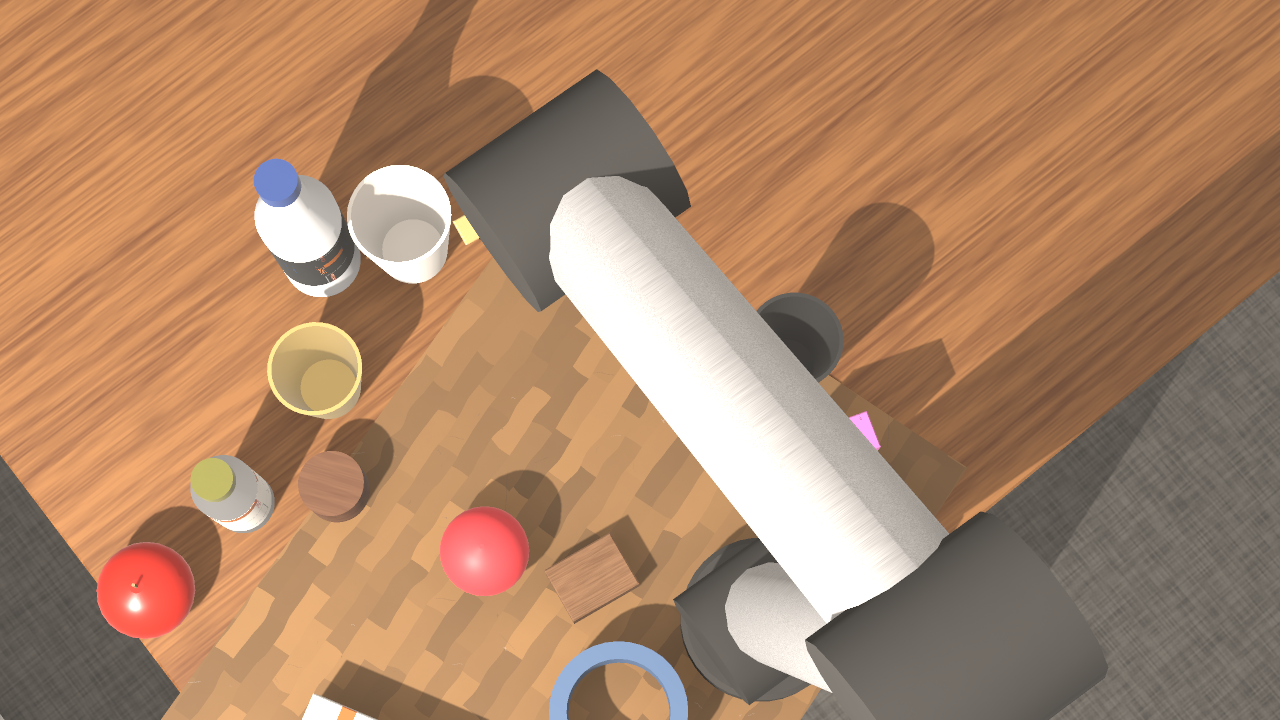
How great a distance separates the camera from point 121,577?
5.338 ft

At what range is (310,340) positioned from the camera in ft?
5.494

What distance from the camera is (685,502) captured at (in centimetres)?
170.2

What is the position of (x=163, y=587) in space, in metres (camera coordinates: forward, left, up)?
(1.628, 0.349, -0.167)

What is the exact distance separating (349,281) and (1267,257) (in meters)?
0.717

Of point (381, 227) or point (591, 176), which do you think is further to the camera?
point (381, 227)

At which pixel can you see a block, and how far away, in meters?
(592, 578), 1.666 meters

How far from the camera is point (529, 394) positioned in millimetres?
1717

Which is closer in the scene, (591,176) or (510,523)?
(591,176)

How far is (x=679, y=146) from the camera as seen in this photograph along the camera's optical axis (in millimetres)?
1757

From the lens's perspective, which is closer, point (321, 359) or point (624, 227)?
point (624, 227)

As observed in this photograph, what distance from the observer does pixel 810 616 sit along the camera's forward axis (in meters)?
1.197

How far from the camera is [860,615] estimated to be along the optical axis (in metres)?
0.981

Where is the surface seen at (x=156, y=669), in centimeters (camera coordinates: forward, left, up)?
(240.1, 52.2, -33.4)

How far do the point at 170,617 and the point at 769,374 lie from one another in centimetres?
72.1

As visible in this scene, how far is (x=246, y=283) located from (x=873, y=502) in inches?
33.04

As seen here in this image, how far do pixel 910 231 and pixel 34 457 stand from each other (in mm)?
701

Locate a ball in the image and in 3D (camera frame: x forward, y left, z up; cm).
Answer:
(484,551), at (162.7, 11.4, -14.0)

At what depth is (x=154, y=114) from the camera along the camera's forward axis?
1.761 m
